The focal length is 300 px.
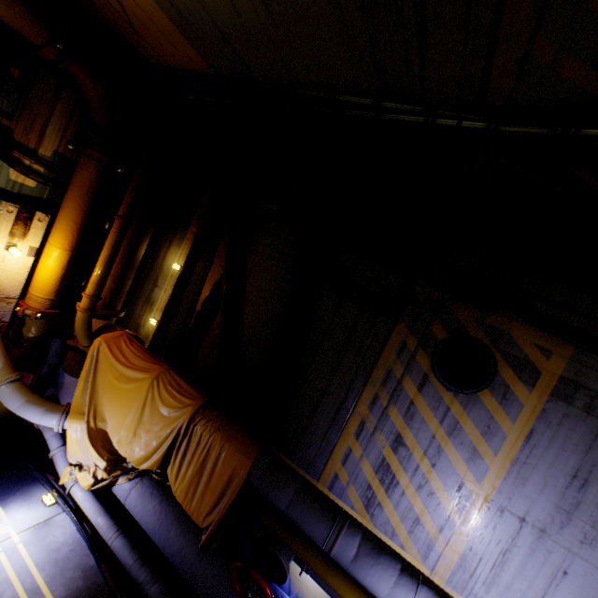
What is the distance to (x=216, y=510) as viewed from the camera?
169 inches

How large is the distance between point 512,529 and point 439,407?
1646 mm

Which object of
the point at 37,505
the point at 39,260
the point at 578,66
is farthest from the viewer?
the point at 39,260

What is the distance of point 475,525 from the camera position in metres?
4.04

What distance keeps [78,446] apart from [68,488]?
0.62 metres

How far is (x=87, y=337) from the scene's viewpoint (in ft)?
18.2

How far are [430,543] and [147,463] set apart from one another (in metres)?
4.44

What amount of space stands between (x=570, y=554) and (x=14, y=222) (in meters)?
9.05

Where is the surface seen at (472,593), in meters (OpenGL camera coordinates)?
(2.30, -3.92, -3.97)

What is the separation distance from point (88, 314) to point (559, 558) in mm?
7785

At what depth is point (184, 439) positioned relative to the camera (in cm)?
462

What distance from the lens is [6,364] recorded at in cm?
488

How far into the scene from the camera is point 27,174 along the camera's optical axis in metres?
4.94

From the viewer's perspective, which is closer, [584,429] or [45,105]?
[584,429]

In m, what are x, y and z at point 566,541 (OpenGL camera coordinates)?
(3.28, -2.97, -3.66)

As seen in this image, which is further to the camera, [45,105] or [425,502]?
[45,105]

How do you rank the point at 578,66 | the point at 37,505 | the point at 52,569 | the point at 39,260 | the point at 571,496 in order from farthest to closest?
the point at 39,260, the point at 37,505, the point at 52,569, the point at 571,496, the point at 578,66

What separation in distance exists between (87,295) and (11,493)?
3.22m

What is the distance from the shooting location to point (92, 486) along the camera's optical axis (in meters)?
4.82

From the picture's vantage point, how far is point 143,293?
7125mm

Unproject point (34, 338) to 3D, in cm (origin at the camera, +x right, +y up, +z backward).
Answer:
(-482, -72, -545)

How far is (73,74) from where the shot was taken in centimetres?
456

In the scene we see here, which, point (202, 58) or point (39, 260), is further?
point (39, 260)
